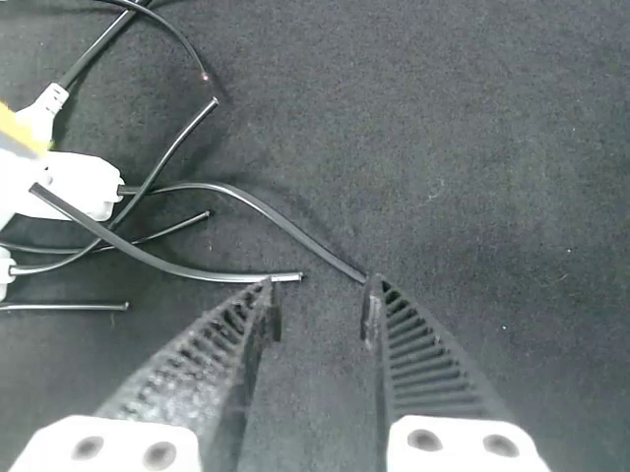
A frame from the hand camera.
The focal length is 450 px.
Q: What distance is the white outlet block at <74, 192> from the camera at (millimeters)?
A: ~208 mm.
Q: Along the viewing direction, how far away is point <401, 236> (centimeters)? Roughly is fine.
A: ~20 cm.
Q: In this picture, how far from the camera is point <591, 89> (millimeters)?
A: ~200 mm.
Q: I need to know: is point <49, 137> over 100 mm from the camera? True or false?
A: True.
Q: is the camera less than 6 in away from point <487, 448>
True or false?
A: True.
